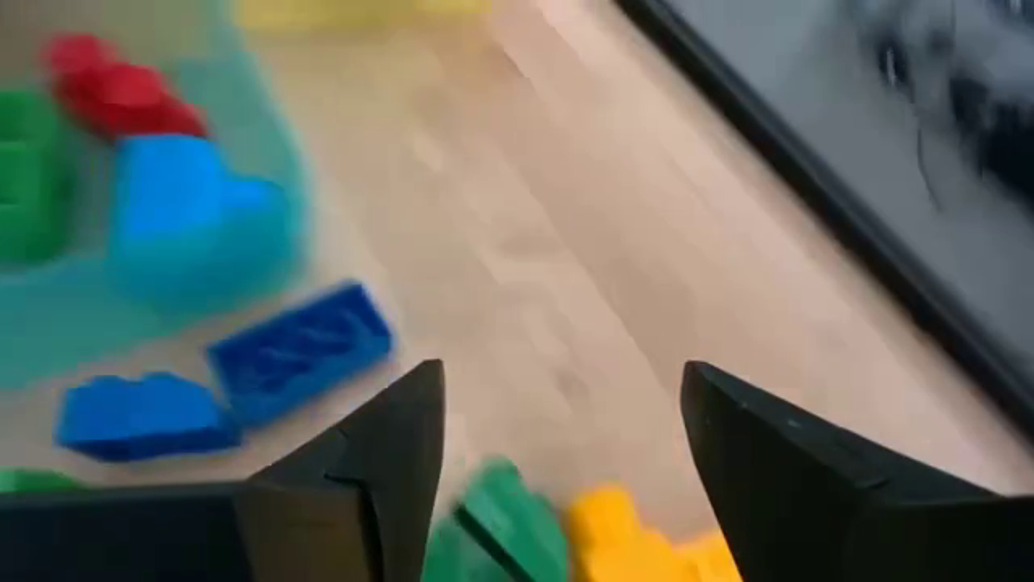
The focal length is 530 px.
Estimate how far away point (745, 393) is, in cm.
8.7
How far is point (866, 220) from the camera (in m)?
0.302
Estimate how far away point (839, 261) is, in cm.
30.4
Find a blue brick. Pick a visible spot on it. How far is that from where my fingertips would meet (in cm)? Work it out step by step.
Where the fingertips would meet: pixel (570, 386), depth ≈ 10.9 cm
Blue brick: pixel (278, 362), depth ≈ 19.8 cm
Forward = object depth − fingertip depth = 19.8 − 10.9 = 8.9 cm
Right of the fingertips ≈ -10.2 cm
Down from the fingertips ≈ 0.7 cm
Straight-line distance = √(forward² + right² + down²) = √(8.9² + (-10.2)² + 0.7²) = 13.6 cm
